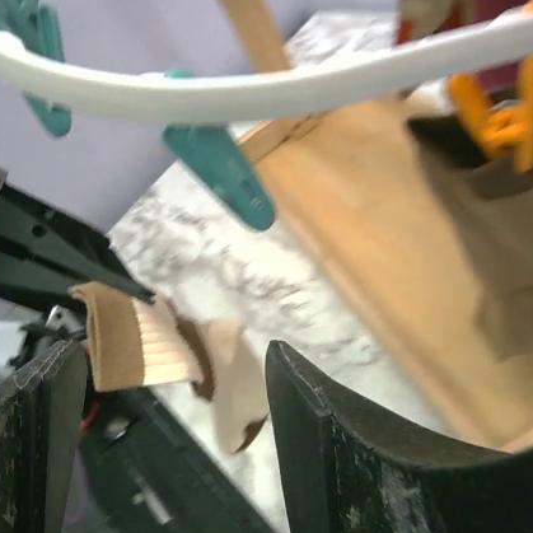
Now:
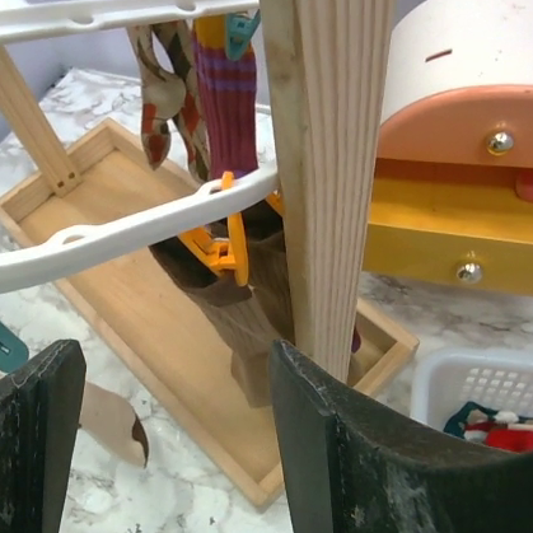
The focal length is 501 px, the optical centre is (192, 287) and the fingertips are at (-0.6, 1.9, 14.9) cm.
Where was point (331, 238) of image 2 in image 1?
out of view
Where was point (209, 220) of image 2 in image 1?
[508, 56]
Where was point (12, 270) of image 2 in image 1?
[263, 90]
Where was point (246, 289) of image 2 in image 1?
[529, 177]
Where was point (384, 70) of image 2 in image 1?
out of view
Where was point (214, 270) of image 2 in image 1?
[489, 149]
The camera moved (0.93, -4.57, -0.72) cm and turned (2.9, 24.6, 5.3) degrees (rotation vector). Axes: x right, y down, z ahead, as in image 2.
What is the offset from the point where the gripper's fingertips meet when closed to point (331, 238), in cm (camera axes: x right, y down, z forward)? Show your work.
In image 1: out of view, so can't triangulate
Depth ≈ 23.6 cm
Right of the camera = (x − centre x) × depth / focal length = (331 − 192) × 23.6 / 501 = 6.5 cm
Down from the camera = (y − centre y) × depth / focal length = (238 − 287) × 23.6 / 501 = -2.3 cm
Offset = (right, down, depth) − fingertips = (6.5, -2.3, 23.6) − (-0.6, 1.9, 14.9) = (7.1, -4.2, 8.7) cm
Would closing now pinch that exact spot? no
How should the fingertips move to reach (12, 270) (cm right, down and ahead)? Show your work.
In image 1: (263, 90)
Lens distortion: small
Corrected for the turn = (263, 90) rotated by (-2.9, -24.6, -5.3) degrees = (26, 116)
Shift in y = 116 − 270 = -154 px
Pixels from centre = 116 − 287 = -171 px
Depth = (focal length × move down − pixels from centre × move ahead) / shift = (501 × (-4.57) − (-171) × (-0.72)) / (-154) = (-2289.57 − 123.12) / (-154) = -2412.69 / (-154) = 15.7 cm
Right of the camera = (x − centre x) × depth / focal length = (12 − 192) × 15.7 / 501 = -5.6 cm
Down from the camera = (y − centre y) × depth / focal length = (270 − 287) × 15.7 / 501 = -0.5 cm
Offset = (right, down, depth) − fingertips = (-5.6, -0.5, 15.7) − (-0.6, 1.9, 14.9) = (-5.0, -2.4, 0.8) cm
Would closing now pinch that exact spot? no
